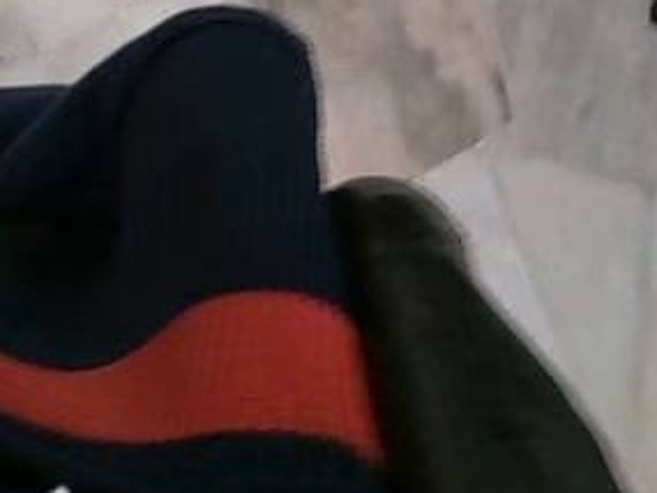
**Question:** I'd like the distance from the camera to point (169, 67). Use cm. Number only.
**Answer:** 9.1

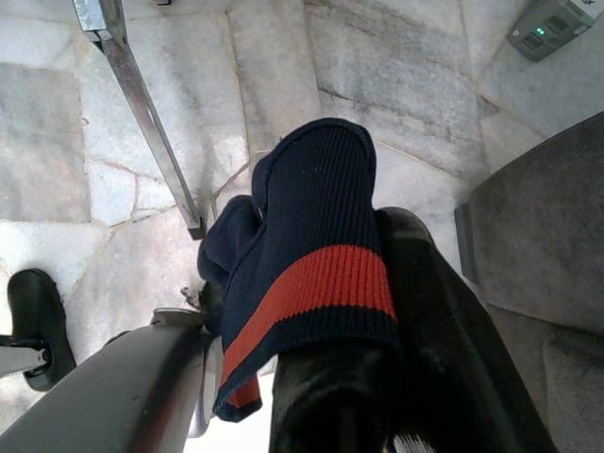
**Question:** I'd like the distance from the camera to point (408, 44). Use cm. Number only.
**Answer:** 68.7

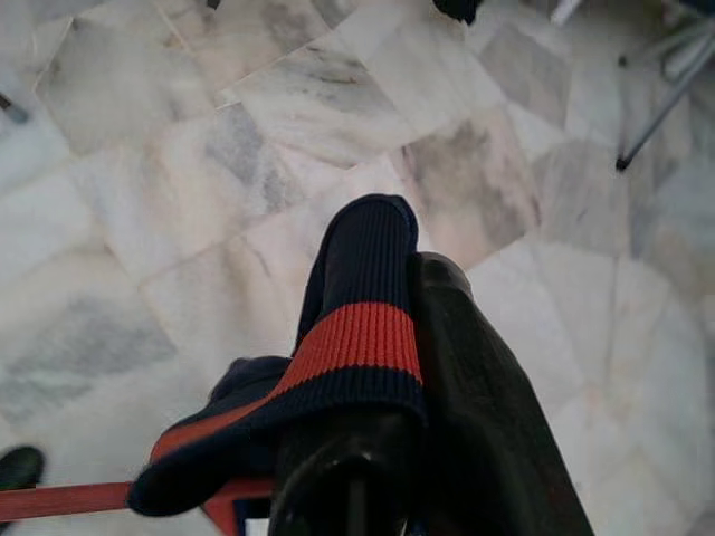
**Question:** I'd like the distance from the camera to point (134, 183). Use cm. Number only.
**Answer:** 85.3

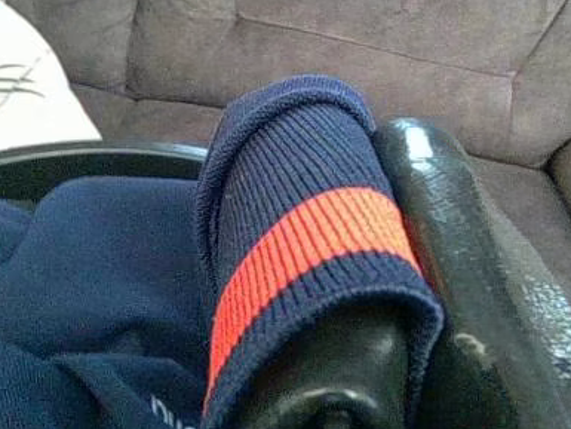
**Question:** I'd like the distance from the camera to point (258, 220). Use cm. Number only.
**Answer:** 6.6

